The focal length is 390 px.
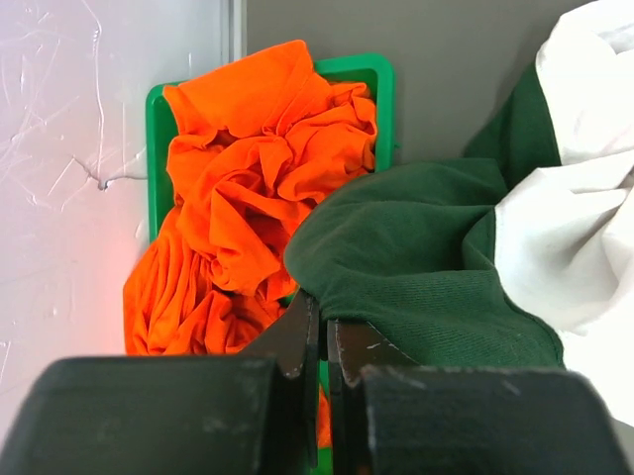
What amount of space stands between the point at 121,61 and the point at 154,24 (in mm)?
58

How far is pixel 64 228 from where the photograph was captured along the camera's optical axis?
31.5 centimetres

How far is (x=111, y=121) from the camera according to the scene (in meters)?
0.35

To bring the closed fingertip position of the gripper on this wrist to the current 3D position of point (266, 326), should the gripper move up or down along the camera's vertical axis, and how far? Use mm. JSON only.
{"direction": "down", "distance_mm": 68}

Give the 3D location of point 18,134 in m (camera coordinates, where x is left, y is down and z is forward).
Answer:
(0.222, -0.076, 0.279)

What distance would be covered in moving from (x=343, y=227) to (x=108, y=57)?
31.5 cm

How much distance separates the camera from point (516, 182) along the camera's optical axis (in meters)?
0.28

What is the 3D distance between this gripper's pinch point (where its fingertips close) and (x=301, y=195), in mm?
151

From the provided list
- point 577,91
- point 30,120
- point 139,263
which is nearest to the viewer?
point 577,91

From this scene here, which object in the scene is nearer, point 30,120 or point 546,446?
point 546,446

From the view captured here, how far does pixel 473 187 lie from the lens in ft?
0.83

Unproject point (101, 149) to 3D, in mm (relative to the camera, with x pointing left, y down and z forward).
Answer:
(195, -78, 339)

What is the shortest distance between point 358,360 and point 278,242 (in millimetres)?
269

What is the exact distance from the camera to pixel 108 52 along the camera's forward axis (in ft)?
1.10

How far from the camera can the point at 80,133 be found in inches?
12.65

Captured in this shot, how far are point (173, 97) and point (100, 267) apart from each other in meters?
0.17

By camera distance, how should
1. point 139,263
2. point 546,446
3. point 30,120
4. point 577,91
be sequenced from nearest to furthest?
point 546,446
point 577,91
point 30,120
point 139,263

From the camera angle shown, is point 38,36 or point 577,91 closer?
point 577,91

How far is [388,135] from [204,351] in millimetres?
255

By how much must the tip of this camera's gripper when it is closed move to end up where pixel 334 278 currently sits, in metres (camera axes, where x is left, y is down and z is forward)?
(-0.003, -0.007, -0.032)

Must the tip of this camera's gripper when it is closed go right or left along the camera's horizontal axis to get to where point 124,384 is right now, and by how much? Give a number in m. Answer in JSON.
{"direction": "left", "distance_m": 0.018}

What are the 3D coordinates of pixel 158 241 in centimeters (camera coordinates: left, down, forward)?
(15.8, 0.4, 37.1)

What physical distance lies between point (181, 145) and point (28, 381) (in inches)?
8.90

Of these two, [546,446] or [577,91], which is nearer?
[546,446]

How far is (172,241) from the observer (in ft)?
1.19

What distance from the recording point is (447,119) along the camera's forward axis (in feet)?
1.06

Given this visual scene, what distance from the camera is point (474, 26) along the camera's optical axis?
1.014ft
